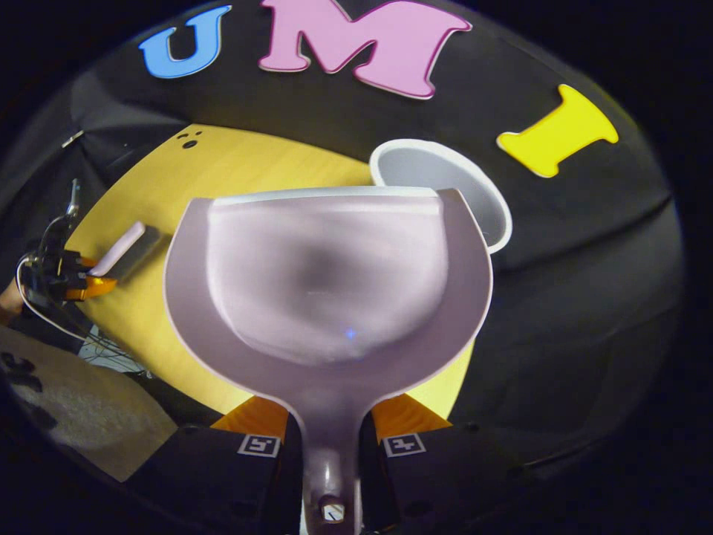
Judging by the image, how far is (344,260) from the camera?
163mm

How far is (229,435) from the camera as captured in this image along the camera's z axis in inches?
2.28

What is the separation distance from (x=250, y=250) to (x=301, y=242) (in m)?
0.038

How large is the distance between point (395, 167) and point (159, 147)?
2.610 ft

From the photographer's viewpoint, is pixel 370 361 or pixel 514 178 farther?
pixel 514 178

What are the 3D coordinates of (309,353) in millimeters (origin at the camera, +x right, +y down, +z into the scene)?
(-29, 63, 141)

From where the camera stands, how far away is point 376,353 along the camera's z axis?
0.472 ft

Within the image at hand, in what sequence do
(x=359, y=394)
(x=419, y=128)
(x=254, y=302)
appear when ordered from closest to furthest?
1. (x=359, y=394)
2. (x=254, y=302)
3. (x=419, y=128)

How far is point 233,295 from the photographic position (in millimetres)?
149

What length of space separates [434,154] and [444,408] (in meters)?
0.527

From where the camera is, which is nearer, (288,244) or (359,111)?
(288,244)

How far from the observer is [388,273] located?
0.535 ft

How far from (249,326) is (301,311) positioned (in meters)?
0.037

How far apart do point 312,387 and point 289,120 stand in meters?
0.635

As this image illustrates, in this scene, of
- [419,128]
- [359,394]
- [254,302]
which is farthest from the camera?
[419,128]

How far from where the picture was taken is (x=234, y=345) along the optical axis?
0.127 m

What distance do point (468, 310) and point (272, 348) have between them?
12.5cm

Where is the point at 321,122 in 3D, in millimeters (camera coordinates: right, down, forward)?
(-71, -389, 459)

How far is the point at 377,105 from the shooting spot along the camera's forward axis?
364 millimetres

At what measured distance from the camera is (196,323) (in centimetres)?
11.5

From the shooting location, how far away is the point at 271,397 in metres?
0.094

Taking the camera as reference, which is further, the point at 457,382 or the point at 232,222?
the point at 457,382

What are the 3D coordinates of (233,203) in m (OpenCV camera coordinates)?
(-0.092, -0.056, 0.158)
